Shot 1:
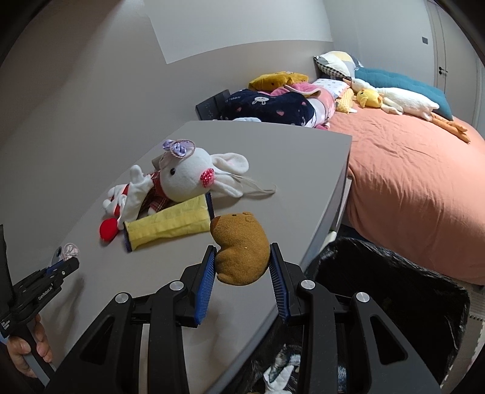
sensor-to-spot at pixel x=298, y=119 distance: 0.468 m.
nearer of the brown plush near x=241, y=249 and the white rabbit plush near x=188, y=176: The brown plush.
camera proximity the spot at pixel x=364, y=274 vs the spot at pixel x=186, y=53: The spot at pixel x=364, y=274.
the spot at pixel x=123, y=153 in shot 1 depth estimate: 0.427 m.
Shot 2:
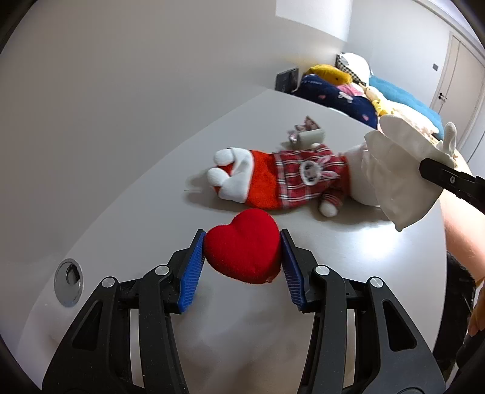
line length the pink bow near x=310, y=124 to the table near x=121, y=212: 0.326 m.
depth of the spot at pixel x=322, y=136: 0.274 m.
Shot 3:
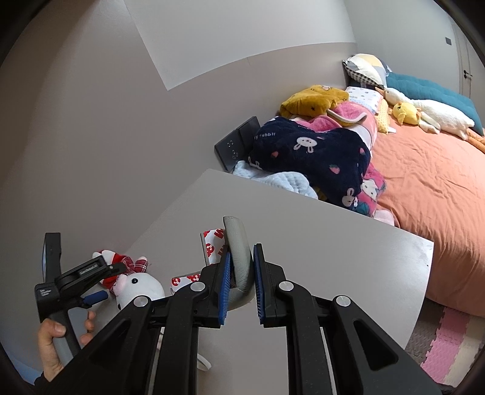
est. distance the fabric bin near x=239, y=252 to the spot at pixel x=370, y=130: 0.712 m.
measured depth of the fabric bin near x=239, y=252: 0.107 m.
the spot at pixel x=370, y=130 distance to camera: 0.534 m.
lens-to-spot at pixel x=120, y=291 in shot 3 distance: 0.206 m.
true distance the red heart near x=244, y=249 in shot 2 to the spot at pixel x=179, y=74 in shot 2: 0.244 m.
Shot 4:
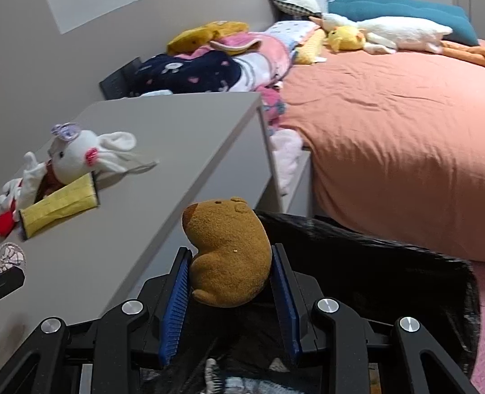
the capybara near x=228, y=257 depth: 0.103 m.
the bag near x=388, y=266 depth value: 0.283 m.
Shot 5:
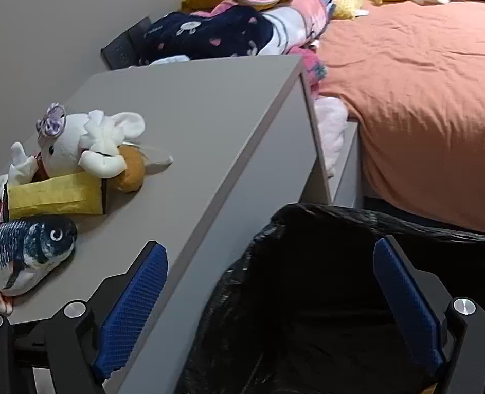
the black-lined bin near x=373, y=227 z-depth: 0.271 m.
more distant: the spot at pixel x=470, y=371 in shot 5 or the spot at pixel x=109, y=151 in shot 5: The spot at pixel x=109, y=151 in shot 5.
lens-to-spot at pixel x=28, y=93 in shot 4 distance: 0.467 m.
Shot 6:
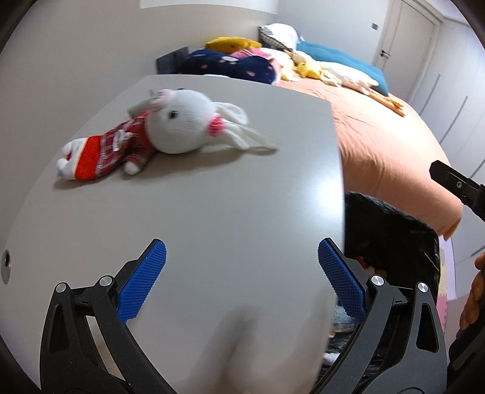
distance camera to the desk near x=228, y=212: 0.193 m.
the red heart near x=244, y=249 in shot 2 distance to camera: 0.101 m.
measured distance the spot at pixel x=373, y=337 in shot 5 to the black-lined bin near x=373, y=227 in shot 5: 0.212 m.
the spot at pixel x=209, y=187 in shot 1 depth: 0.238 m.
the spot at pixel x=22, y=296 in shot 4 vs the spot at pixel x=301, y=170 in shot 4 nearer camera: The spot at pixel x=22, y=296 in shot 4.
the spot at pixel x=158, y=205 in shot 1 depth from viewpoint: 0.270 m.
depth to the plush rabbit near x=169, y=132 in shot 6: 0.197 m.
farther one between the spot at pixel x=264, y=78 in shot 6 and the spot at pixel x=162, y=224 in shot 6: The spot at pixel x=264, y=78 in shot 6.
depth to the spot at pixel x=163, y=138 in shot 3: 0.343 m.
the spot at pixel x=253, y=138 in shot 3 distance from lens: 0.515 m.
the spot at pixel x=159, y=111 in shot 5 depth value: 0.387 m.
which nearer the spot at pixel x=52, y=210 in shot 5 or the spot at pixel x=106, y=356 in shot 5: The spot at pixel x=106, y=356 in shot 5.
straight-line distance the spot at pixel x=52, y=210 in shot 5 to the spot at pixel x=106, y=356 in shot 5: 0.274 m.
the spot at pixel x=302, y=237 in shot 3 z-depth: 0.245 m.
